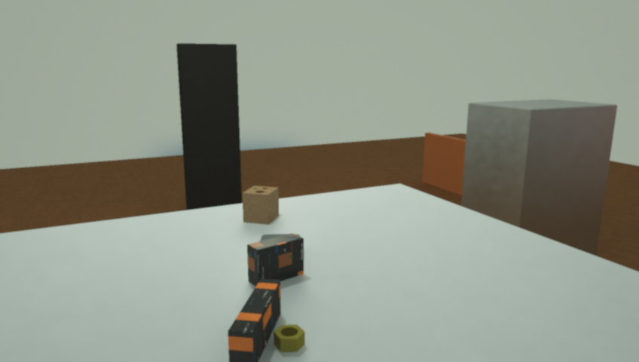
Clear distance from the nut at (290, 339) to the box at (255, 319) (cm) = 0.9 cm
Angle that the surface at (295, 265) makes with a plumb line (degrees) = 0°
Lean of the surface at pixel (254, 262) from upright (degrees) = 0°
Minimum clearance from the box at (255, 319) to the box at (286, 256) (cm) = 7.3 cm
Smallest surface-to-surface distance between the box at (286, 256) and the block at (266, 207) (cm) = 23.2 cm
